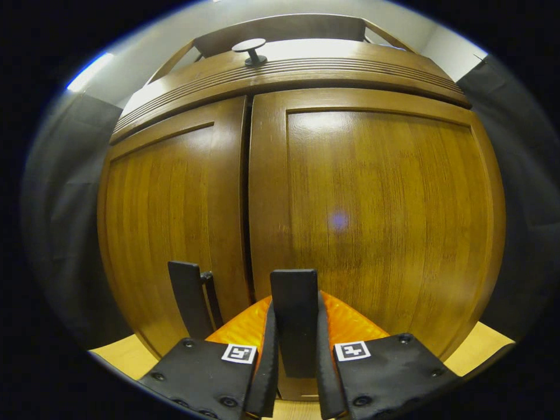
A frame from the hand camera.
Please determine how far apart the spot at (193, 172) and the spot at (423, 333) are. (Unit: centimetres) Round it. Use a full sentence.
The actual distance between the spot at (193, 172) and the spot at (423, 333) is close to 32 centimetres.

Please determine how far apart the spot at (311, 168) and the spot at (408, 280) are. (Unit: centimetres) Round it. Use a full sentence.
The actual distance between the spot at (311, 168) and the spot at (408, 280) is close to 15 centimetres.

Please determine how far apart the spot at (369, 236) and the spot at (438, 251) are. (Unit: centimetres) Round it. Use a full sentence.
The actual distance between the spot at (369, 236) and the spot at (438, 251) is close to 8 centimetres.

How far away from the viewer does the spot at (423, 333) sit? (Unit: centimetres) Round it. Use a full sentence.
From where the picture was taken, the spot at (423, 333) is about 12 centimetres away.

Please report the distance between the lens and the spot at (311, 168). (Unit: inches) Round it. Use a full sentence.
The camera is separated from the spot at (311, 168) by 6 inches.

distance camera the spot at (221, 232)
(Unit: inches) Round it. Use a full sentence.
The camera is separated from the spot at (221, 232) by 6 inches.

